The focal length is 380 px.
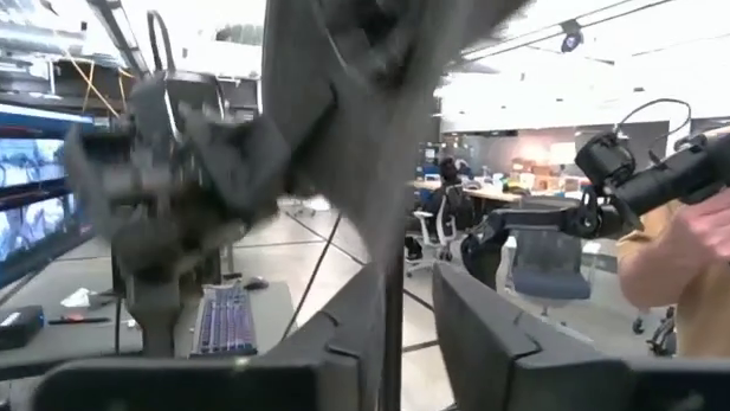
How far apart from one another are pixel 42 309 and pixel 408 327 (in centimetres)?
291.2

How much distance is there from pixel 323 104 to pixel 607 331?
398.2 cm

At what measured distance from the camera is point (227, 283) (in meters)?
1.364

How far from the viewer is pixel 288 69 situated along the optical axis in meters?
0.186

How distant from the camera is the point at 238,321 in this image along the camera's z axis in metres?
1.070

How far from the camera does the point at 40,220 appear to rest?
100.4 centimetres

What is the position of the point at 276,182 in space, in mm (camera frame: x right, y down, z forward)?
(-45, -11, 196)

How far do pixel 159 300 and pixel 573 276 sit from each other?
11.035ft

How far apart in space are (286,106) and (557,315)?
406.8 centimetres

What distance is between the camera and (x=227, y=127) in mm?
200

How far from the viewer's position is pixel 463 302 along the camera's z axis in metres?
0.079

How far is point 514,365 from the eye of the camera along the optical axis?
57mm

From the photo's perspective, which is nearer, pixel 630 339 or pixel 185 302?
pixel 185 302

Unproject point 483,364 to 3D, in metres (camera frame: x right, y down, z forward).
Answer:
(0.022, 0.029, 0.069)

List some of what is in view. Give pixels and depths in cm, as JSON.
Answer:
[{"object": "cloth", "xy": [343, 98], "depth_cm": 17.6}]

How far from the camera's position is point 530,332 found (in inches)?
2.56

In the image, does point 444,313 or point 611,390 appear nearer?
point 611,390

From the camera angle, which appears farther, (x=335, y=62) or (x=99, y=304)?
(x=99, y=304)
